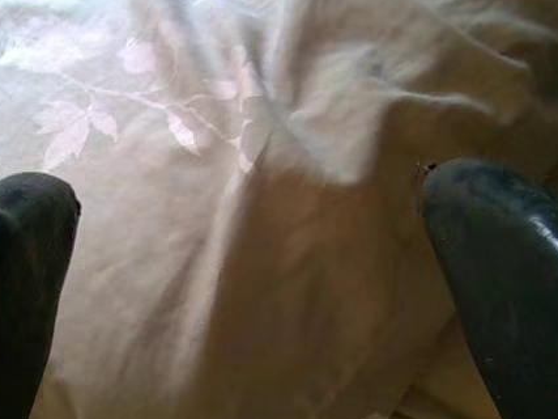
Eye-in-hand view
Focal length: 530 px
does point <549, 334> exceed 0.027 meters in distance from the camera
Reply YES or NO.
YES

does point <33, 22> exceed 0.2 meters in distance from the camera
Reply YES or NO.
YES

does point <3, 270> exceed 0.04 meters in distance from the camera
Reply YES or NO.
YES

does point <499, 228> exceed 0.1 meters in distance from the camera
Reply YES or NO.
NO

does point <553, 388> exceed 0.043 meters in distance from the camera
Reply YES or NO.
YES

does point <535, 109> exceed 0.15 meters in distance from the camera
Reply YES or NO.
YES

